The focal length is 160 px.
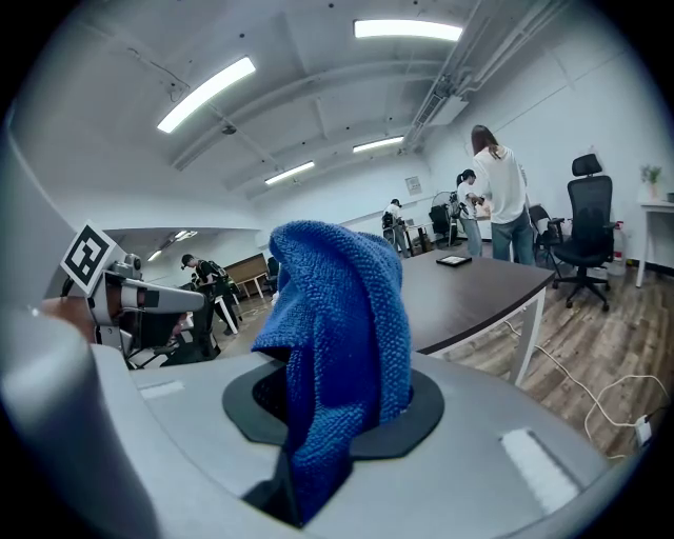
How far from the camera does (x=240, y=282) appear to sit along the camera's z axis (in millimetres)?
4856

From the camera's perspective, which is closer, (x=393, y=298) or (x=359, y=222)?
(x=393, y=298)

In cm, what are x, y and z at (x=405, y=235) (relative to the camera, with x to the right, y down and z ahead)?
(181.3, -77.7, 402.5)

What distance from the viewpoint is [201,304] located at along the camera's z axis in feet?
0.557

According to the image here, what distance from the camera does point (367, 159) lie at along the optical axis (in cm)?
428.3

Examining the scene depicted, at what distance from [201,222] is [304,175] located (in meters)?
3.023

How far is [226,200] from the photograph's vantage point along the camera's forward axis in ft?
11.506

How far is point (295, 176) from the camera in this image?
13.741 ft

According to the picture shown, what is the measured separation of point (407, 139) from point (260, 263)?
576.1 cm

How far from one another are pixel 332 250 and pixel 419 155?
593.0 cm

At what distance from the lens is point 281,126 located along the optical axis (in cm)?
243.1

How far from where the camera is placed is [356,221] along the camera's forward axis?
4719 millimetres

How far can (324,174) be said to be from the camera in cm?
445.3

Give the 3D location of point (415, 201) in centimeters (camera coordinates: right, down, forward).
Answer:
(237.1, -192.6, 441.6)

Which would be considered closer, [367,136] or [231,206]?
[367,136]

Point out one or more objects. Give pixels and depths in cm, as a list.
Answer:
- blue cloth [339, 338]: 6.3 cm

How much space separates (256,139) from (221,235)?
3.618 meters

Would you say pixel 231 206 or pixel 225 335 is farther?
pixel 231 206
